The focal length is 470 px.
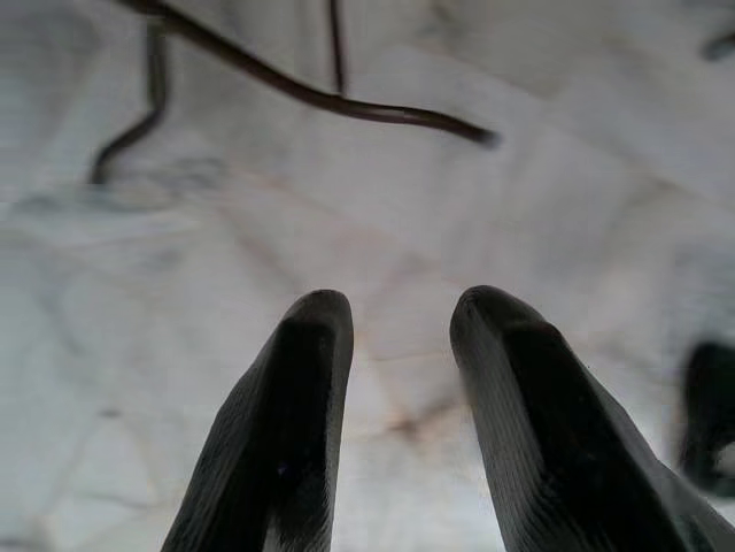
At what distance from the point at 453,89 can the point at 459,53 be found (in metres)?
0.065

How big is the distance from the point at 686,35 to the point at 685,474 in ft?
2.295

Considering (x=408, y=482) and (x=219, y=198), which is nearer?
(x=408, y=482)

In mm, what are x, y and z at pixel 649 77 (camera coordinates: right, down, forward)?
(465, -334, 777)

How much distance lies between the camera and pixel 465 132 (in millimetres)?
693

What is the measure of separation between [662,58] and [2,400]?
125.9 centimetres

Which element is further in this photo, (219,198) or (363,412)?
(219,198)

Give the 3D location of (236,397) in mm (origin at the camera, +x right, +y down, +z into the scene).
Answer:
(-20, 18, 70)

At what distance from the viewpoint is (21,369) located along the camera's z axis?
31.17 inches

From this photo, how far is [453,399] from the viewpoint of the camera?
2.155 feet

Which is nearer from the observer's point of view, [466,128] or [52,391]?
[466,128]

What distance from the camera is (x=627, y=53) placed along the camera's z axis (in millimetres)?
781

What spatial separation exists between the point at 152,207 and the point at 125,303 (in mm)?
166

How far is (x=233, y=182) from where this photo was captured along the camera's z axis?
2.526ft

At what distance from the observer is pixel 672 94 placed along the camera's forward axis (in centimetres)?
77.4

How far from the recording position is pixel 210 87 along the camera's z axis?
2.587 feet

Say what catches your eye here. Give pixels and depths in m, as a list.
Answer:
- floor [379, 220]: 0.729 m

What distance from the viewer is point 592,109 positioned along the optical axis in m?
0.766
